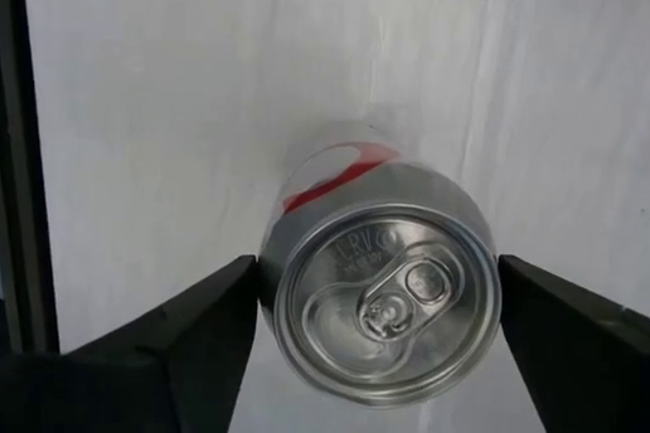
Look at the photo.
- Estimate the distance between the fingertips and the silver can. Measure in mm. Return JSON.
- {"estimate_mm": 5}
